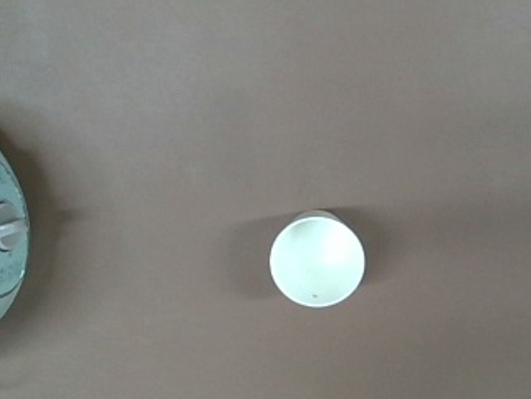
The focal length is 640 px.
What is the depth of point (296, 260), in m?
0.53
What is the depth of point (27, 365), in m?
0.63
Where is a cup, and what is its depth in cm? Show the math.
Pixel: (316, 255)
Edge pixels: (284, 228), (349, 294)
Apparent span = √((349 - 284)² + (294 - 228)²) = 93 px
Actual span ≈ 7.7 cm
Depth = focal length × actual span / apparent span = 640 × 7.7 / 93 = 53.0 cm
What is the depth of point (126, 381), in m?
0.63
